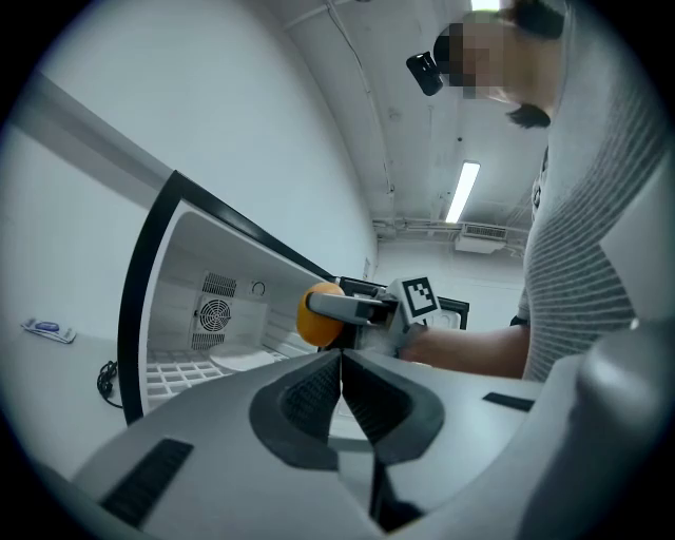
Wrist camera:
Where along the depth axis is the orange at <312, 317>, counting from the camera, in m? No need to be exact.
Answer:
0.20 metres.
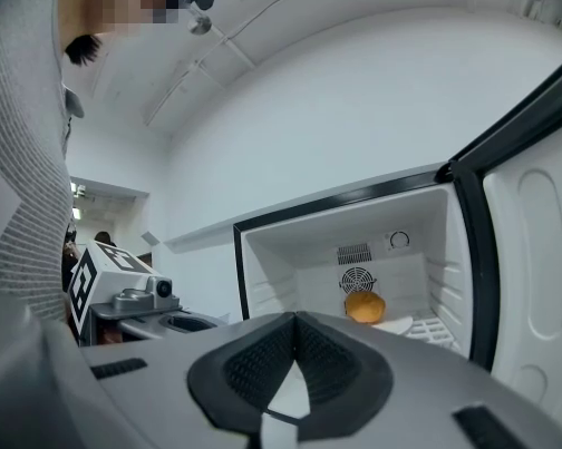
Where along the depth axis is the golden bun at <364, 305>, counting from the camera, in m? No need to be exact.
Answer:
0.31 metres.
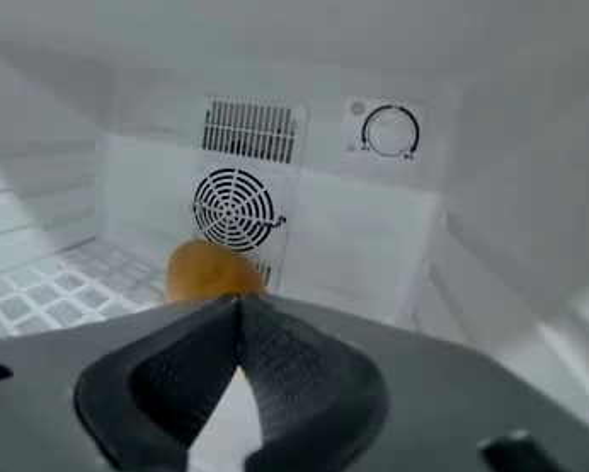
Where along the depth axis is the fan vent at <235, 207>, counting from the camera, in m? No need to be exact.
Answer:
0.23 metres.
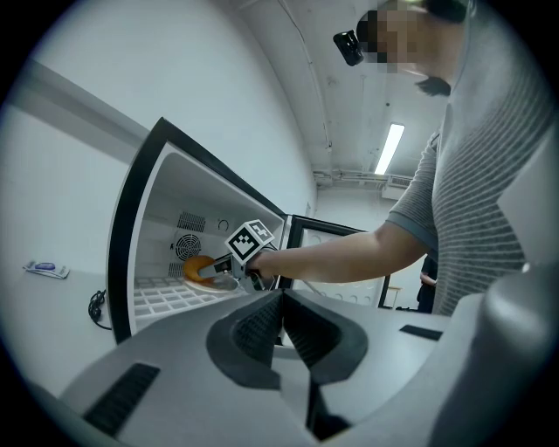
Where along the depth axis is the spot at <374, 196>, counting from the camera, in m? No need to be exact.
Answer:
3.22 metres.
